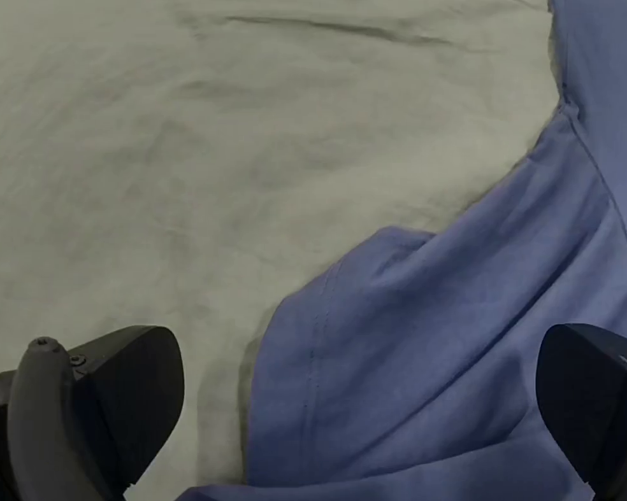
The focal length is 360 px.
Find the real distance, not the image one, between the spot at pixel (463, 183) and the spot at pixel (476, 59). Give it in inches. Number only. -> 3.4
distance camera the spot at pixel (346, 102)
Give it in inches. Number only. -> 6.2
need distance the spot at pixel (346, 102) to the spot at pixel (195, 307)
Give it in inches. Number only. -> 4.4
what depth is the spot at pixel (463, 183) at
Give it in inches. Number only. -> 5.5
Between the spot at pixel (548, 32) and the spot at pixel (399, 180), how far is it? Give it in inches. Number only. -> 6.6
